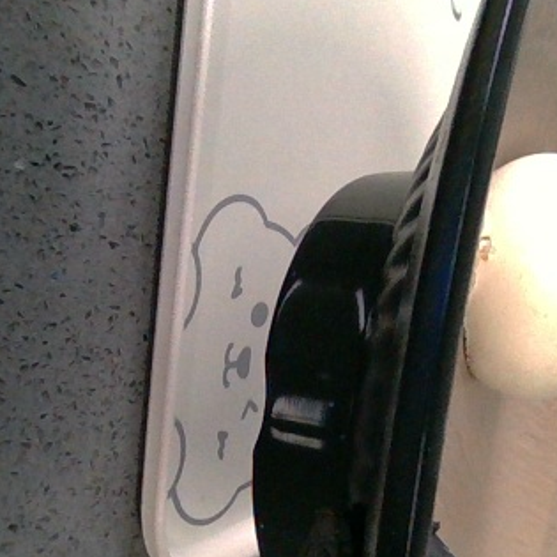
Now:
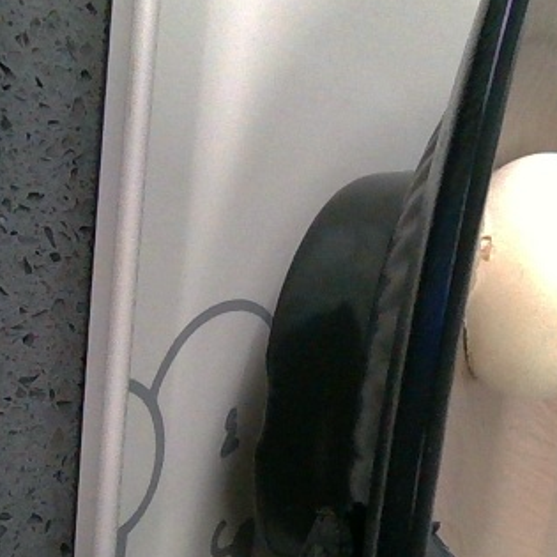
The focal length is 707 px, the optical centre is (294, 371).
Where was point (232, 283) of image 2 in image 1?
[240, 183]
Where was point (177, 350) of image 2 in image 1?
[210, 221]
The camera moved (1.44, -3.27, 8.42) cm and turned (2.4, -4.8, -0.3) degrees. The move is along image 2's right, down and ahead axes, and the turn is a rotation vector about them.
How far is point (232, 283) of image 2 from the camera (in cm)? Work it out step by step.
Same point in image 1: (240, 183)
Lens distortion: small
Without the rotation = (240, 183) rotated by (-2.4, 4.8, 0.3) degrees = (300, 215)
Parallax in x = 300 − 232 = 68 px
Pixels from centre = 300 − 294 = 6 px
Depth = (focal length × move right − pixels from centre × move ahead) ÷ parallax = (707 × 1.44 − 6 × 8.42) ÷ 68 = (1018.08 − 50.52) ÷ 68 = 967.56 ÷ 68 = 14.2 cm
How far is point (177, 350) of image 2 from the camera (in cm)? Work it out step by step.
Same point in image 1: (210, 221)
Lens distortion: small
Without the rotation = (210, 221) rotated by (-2.4, 4.8, 0.3) degrees = (271, 252)
Parallax in y = 252 − 350 = -98 px
Pixels from centre = 252 − 371 = -119 px
Depth = (focal length × move down − pixels from centre × move ahead) ÷ parallax = (707 × (-3.27) − (-119) × 8.42) ÷ (-98) = (-2311.89 − (-1001.98)) ÷ (-98) = -1309.91 ÷ (-98) = 13.4 cm
